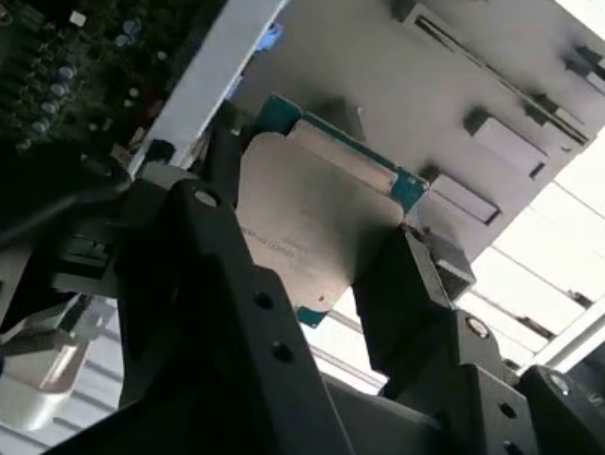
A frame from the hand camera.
> Is pixel (99, 182) further away from the camera than the cpu at pixel (311, 224)? Return JSON.
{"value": false}
> Is pixel (192, 244) set back farther from the camera than pixel (454, 200)? Return JSON.
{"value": false}
> Is pixel (300, 431) or pixel (388, 54) the nearer one? Return JSON.
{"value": "pixel (300, 431)"}
> Say the depth of pixel (380, 131). (Unit: cm) Return JSON.
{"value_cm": 39.6}
